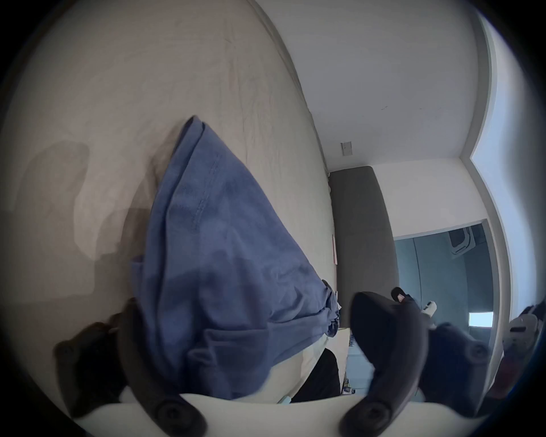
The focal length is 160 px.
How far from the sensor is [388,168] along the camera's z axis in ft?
4.59

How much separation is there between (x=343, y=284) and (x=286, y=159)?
1.10m

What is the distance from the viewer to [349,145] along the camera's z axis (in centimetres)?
133.2

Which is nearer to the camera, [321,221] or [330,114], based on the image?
[321,221]

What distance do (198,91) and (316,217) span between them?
20.36 inches

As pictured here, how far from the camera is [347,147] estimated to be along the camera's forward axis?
1.35 meters

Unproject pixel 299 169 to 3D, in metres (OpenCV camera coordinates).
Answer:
(0.068, -0.131, 0.411)

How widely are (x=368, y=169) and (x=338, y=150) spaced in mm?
378

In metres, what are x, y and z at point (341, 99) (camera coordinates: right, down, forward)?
(0.527, -0.922, 0.949)

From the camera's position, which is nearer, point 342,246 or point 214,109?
point 214,109

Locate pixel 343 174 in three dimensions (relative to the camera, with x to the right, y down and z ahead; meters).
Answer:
(0.729, -0.463, 1.539)

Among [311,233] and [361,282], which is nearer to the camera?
[311,233]

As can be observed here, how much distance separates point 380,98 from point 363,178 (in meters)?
0.80

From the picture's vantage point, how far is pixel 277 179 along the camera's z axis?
257 mm

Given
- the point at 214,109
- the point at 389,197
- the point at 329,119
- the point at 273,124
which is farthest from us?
the point at 389,197

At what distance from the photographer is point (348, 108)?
39.65 inches

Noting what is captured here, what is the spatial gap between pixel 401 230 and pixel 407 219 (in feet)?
0.42

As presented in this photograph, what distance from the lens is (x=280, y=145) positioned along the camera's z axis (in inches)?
11.50

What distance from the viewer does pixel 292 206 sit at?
0.31 metres

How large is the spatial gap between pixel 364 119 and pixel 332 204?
2.763ft

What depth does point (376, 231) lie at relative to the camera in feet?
3.76

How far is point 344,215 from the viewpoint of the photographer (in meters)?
1.34

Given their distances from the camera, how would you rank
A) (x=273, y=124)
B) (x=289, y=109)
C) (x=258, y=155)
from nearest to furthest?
(x=258, y=155), (x=273, y=124), (x=289, y=109)
